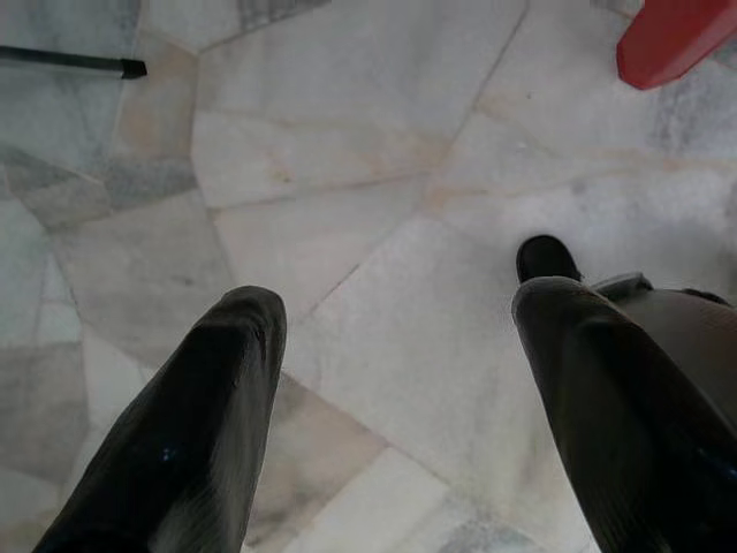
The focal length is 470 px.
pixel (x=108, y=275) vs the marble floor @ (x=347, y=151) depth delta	13.5cm
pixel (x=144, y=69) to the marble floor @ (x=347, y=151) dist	36.1cm
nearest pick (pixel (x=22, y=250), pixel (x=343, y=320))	Pixel (x=343, y=320)
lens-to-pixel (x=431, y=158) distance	64.6cm
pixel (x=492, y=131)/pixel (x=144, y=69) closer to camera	Pixel (x=492, y=131)
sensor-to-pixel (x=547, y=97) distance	60.6cm
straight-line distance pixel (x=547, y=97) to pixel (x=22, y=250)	91.7cm
